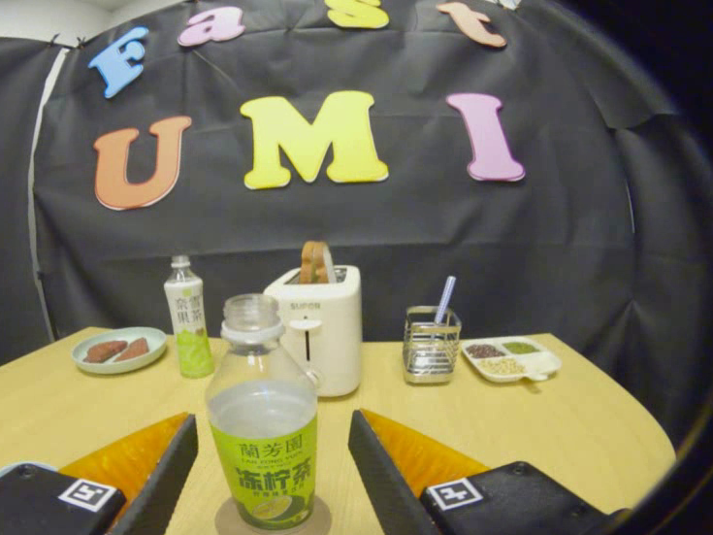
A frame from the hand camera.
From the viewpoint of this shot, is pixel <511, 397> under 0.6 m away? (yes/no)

yes

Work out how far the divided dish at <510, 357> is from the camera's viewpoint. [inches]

18.2 in, roughly.

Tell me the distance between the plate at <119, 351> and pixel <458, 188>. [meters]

approx 0.820 m

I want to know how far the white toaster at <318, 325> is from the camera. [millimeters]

375 mm from the camera.

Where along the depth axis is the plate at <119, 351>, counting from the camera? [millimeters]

I'd say 476 mm.

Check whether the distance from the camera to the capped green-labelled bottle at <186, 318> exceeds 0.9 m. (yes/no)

no

